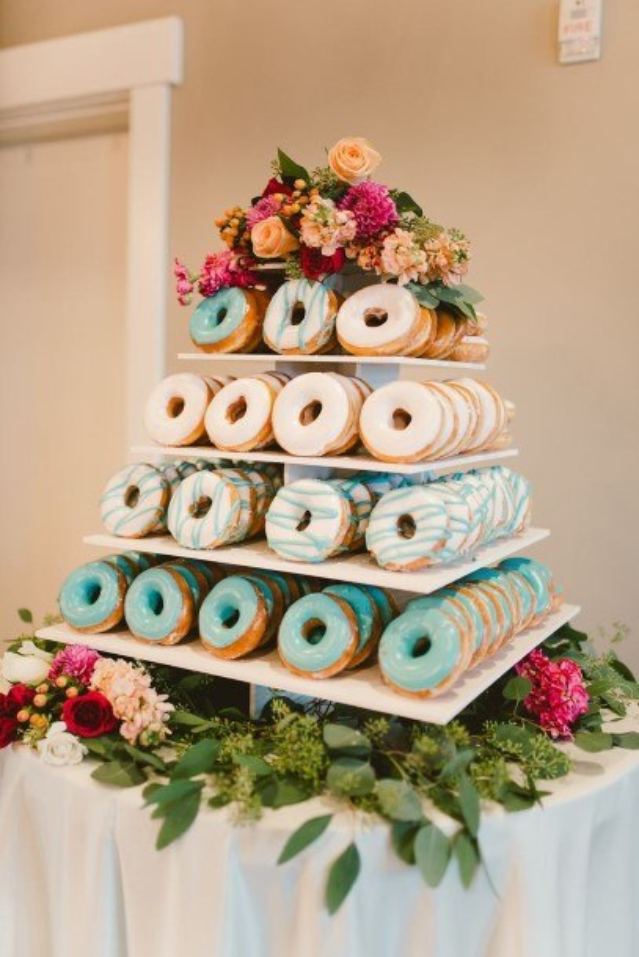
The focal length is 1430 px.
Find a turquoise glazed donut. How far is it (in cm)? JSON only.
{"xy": [421, 652], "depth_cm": 143.8}
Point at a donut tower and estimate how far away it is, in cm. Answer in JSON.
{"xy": [325, 475], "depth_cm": 155.3}
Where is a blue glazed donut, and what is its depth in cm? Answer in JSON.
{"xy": [317, 635], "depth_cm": 148.4}
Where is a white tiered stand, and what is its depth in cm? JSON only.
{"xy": [335, 569], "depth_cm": 143.6}
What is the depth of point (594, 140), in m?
1.906
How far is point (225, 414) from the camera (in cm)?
152.2
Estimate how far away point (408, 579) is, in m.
1.390
